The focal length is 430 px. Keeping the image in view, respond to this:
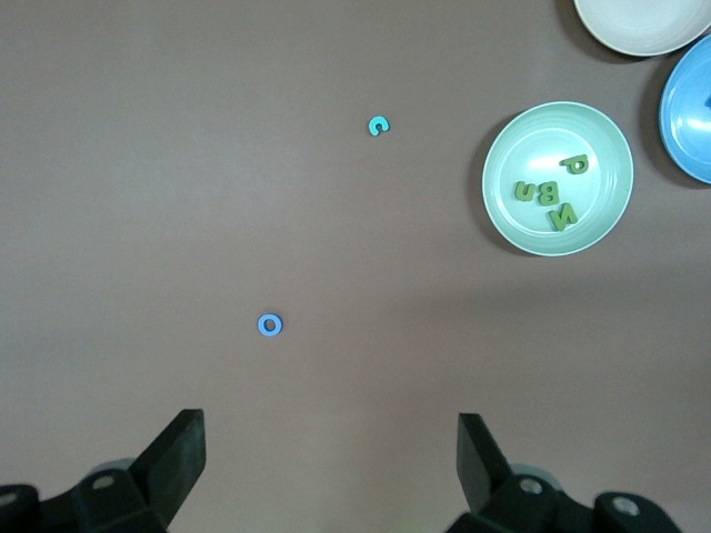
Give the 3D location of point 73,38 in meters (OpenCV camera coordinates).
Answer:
(-0.370, -0.302, 0.554)

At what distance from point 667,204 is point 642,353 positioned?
21.4 cm

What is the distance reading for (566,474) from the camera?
0.652m

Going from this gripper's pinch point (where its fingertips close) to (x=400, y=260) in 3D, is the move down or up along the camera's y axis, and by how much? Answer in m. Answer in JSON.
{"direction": "up", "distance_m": 0.077}

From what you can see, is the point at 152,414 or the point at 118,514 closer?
the point at 118,514

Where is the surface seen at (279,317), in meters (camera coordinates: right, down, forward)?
(-0.113, 0.065, 0.614)

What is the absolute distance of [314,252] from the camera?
0.599m

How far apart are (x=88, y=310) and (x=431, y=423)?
525 millimetres

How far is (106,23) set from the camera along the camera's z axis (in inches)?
21.69

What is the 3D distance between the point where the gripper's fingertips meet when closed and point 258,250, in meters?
0.462

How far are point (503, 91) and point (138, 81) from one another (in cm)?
48.1

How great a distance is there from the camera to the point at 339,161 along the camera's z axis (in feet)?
1.899

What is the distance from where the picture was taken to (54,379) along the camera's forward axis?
24.80 inches

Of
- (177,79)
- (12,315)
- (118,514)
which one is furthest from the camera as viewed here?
(12,315)

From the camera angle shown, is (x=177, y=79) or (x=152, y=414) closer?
(x=177, y=79)

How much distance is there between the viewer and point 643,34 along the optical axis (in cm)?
54.4

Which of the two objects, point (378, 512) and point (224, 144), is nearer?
point (224, 144)

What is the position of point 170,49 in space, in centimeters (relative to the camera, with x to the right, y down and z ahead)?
(-24.5, -28.9, 55.6)

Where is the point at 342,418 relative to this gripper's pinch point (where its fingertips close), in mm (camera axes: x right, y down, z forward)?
(-14, 156, 474)

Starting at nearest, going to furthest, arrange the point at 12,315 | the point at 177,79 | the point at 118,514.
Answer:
the point at 118,514, the point at 177,79, the point at 12,315

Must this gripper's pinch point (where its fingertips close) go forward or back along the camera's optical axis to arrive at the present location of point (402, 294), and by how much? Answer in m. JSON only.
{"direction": "forward", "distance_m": 0.444}

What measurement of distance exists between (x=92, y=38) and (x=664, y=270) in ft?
2.737

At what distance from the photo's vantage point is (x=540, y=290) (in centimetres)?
60.6

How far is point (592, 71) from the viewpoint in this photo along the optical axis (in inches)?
22.00

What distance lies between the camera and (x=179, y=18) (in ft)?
1.804

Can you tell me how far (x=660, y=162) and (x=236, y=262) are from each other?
0.596m

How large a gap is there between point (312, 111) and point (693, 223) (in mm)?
545
